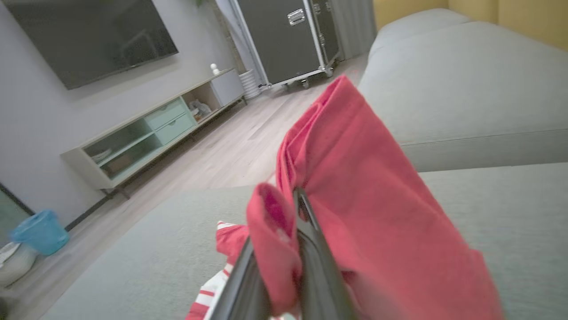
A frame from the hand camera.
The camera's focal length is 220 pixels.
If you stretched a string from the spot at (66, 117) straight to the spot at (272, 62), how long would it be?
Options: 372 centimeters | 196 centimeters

196 centimeters

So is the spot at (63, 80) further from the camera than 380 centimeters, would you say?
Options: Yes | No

No

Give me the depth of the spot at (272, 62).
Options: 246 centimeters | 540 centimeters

246 centimeters

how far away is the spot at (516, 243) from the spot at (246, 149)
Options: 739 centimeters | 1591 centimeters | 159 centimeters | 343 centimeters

159 centimeters

